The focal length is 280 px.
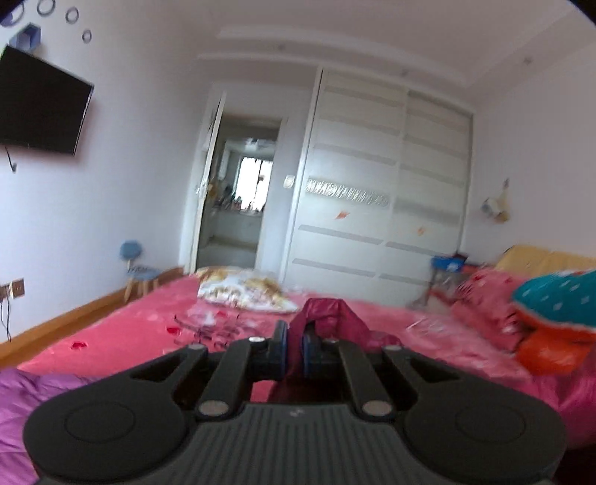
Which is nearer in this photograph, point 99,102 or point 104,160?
point 99,102

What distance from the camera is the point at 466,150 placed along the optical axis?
202.9cm

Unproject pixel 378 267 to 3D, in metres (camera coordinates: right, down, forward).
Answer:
(0.654, 0.048, 2.186)

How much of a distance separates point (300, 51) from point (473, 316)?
2.294 m

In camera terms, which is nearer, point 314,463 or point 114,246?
point 314,463

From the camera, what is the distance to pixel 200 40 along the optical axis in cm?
174.0

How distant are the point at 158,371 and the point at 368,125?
2.363m

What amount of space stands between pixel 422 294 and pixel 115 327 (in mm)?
2211

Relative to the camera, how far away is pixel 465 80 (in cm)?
166.0

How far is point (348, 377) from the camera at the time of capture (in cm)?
7.4

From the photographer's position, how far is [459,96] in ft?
6.085

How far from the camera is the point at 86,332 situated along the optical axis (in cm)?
53.3

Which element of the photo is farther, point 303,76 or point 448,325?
point 303,76

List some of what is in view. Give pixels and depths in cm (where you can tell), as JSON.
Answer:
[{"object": "open doorway", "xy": [242, 198], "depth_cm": 278.3}, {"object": "floral pillow", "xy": [242, 289], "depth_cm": 93.7}, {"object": "dark red puffer jacket", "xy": [328, 317]}, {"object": "bed", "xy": [123, 336], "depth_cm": 57.2}, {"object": "white sliding wardrobe", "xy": [384, 202], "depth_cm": 212.1}, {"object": "purple garment", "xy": [22, 396]}]

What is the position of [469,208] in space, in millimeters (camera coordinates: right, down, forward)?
(1485, -459, 2047)

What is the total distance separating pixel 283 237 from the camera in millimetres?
2296

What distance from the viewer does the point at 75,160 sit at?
1.074m

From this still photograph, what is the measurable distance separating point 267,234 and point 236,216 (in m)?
0.659
